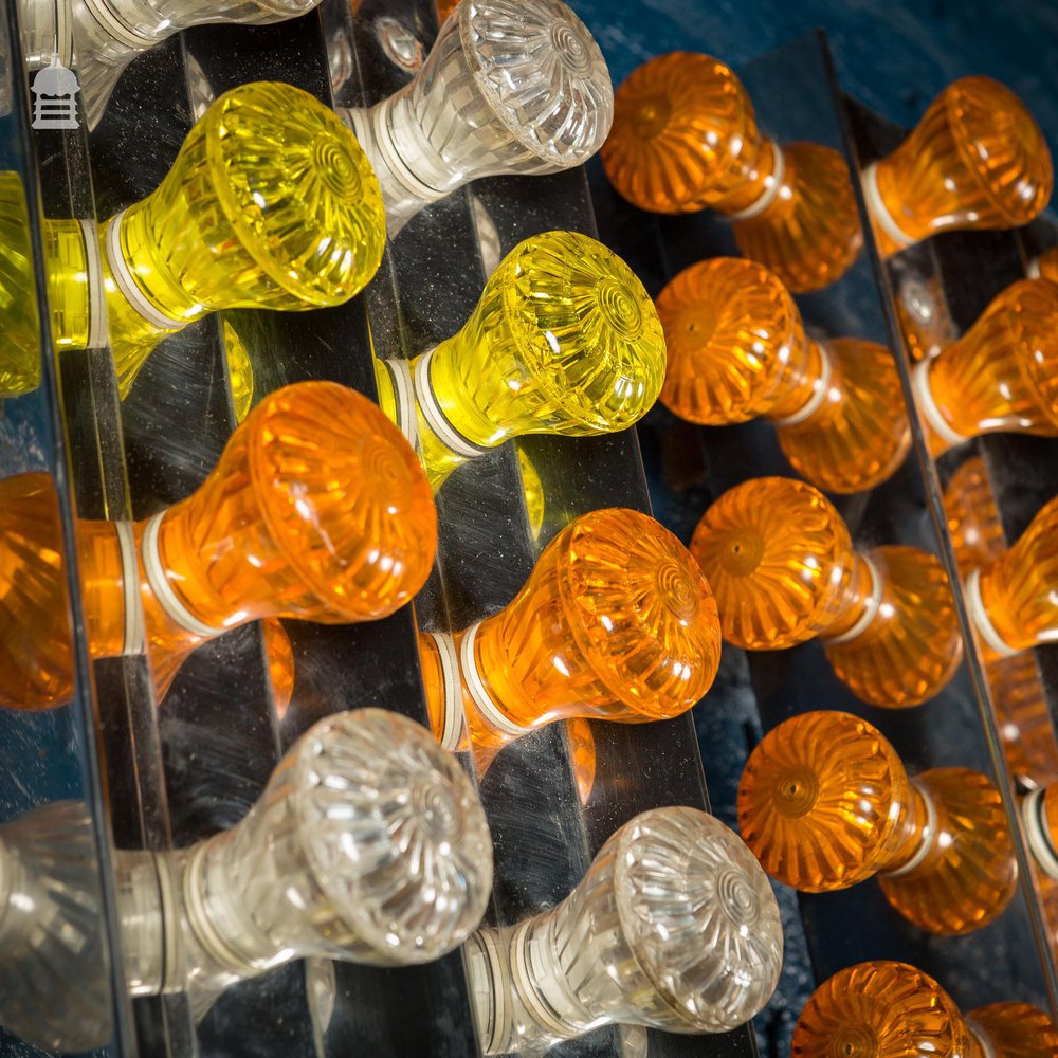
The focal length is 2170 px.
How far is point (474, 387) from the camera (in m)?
0.59
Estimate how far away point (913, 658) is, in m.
0.72
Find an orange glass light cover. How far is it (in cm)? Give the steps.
Pixel: (585, 637)
Endpoints: (433, 719), (701, 576)
Size in pixels = sqrt((701 - 433)**2 + (719 - 576)**2) = 304 px
Physical size ~ 8.0 cm
Depth = focal length * physical size / size in pixels = 2170 * 8.0 / 304 = 57.1 cm
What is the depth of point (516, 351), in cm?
57.4
